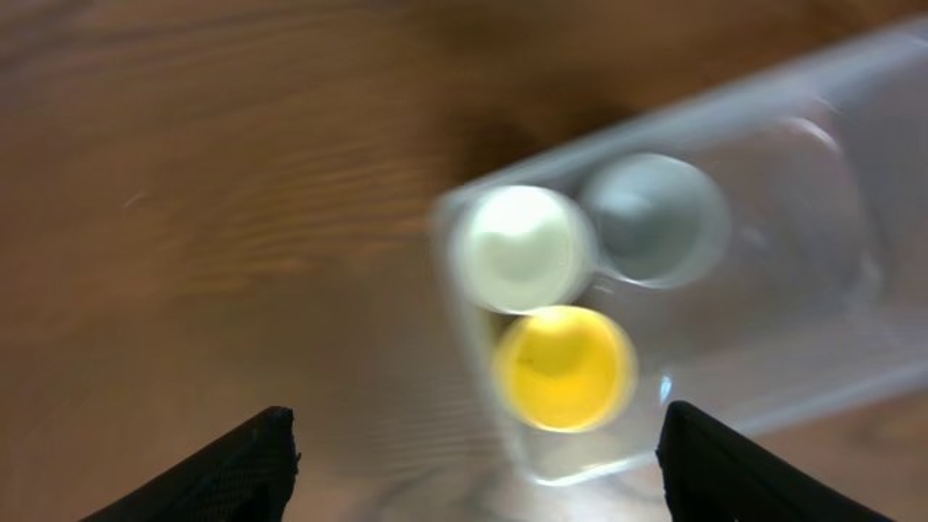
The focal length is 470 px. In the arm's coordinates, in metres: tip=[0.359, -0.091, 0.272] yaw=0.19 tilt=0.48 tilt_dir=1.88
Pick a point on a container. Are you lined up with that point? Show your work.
Container: at (780, 338)
Where the gripper would land: (487, 309)
Error right in the image ≈ 0.227 m
Error up in the image ≈ -0.018 m
Image right, in the arm's axes = (cos(yaw), sin(yaw)) = (cos(0.19), sin(0.19)) = (0.982, 0.189)
Image up, in the arm's axes = (-sin(yaw), cos(yaw)) = (-0.189, 0.982)
Move = error right * image right + error up * image up = 0.227 * (0.982, 0.189) + (-0.018) * (-0.189, 0.982) = (0.226, 0.025) m
Target = tip + move = (0.359, -0.091) + (0.226, 0.025) = (0.585, -0.066) m
Distance to move = sqrt(0.226^2 + 0.025^2) = 0.227 m
Lined up (within 0.02 m)? 0.227 >= 0.02, so no
